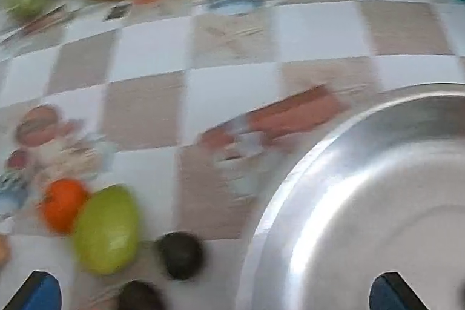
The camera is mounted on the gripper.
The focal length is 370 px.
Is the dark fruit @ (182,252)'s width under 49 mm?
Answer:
Yes
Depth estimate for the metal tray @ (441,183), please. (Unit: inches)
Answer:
Close to 7.2 in.
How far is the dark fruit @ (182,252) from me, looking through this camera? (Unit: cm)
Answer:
It's 18.8 cm away.
